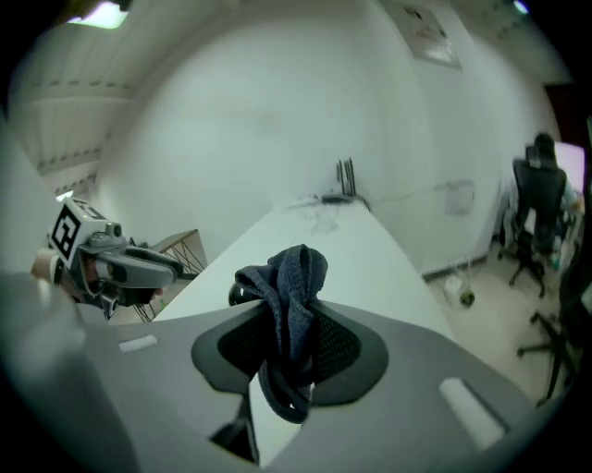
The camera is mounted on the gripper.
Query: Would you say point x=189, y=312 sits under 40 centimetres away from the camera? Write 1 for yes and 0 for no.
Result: 1
